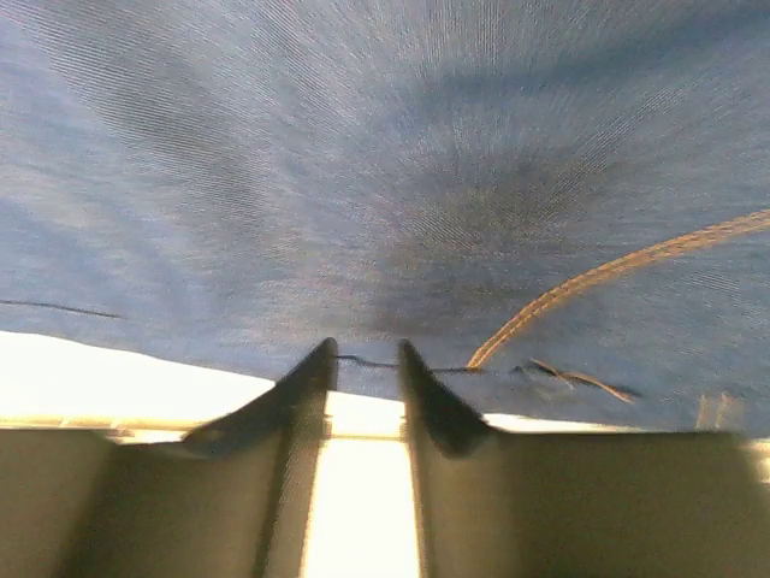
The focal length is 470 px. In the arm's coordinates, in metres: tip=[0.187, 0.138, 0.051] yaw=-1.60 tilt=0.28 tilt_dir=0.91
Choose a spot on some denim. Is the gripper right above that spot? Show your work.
Denim: at (397, 182)
Spot straight below the gripper: (397, 259)
Error right in the image ≈ 0.000 m
Error up in the image ≈ 0.034 m
Image right, in the arm's axes = (cos(yaw), sin(yaw)) = (cos(-1.60), sin(-1.60)) = (-0.029, -1.000)
Image up, in the arm's axes = (-sin(yaw), cos(yaw)) = (1.000, -0.029)
Move = error right × image right + error up × image up = 0.000 × (-0.029, -1.000) + 0.034 × (1.000, -0.029) = (0.034, -0.001) m
New position = tip + move = (0.187, 0.138) + (0.034, -0.001) = (0.221, 0.137) m
Distance to move = √(0.034² + (-0.001)²) = 0.034 m
Lined up (within 0.02 m)? 0.034 ≥ 0.02, so no
